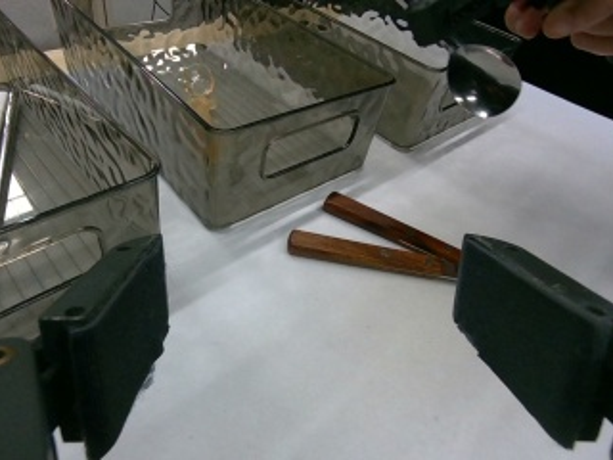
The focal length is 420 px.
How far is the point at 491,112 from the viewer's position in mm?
260

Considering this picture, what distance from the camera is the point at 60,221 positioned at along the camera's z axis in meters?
0.160

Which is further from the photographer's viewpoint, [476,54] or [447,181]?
[447,181]

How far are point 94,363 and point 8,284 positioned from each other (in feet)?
0.635

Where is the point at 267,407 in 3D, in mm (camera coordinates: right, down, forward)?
(-19, 84, 195)

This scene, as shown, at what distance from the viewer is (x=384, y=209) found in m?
0.315

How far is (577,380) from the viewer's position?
0.231 feet

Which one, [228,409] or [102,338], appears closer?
[102,338]

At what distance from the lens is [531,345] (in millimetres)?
79

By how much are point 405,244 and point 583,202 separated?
195 mm

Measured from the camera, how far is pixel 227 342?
215 millimetres

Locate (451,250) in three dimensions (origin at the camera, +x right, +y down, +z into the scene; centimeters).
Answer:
(9.4, 1.3, 28.0)

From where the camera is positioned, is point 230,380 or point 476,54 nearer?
point 230,380

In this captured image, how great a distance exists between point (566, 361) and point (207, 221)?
0.725 ft

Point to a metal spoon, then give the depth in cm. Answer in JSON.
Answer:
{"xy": [483, 79], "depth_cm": 24.8}

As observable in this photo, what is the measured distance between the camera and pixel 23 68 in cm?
27.8

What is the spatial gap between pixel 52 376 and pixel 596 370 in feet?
0.279

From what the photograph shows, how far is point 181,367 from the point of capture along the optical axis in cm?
20.1
